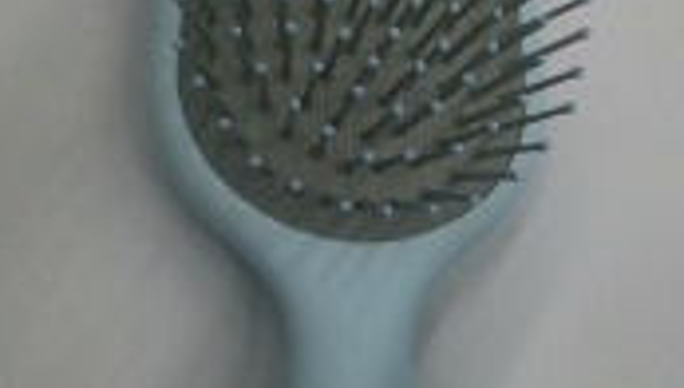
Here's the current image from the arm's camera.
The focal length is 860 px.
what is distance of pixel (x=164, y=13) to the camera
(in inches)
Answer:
Its depth is about 6.1in.
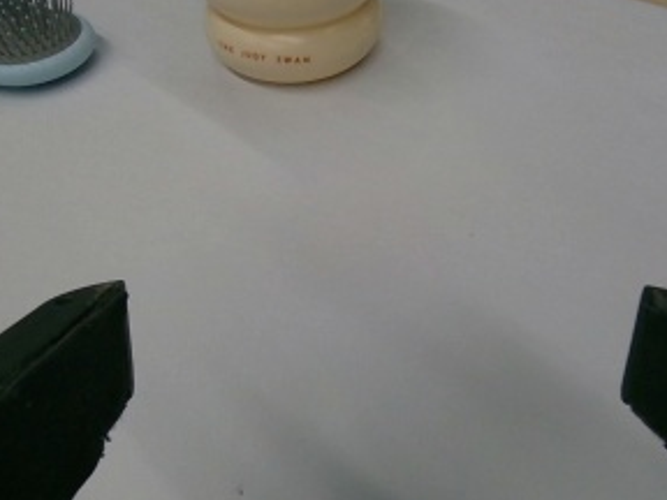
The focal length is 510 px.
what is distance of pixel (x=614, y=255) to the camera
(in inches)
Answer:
Its depth is about 8.2in.
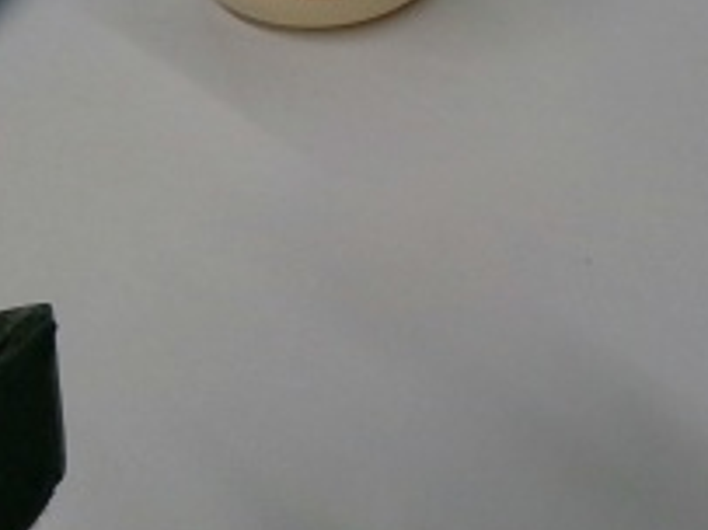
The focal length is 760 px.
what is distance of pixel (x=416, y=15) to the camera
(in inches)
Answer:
Its depth is about 11.3in.
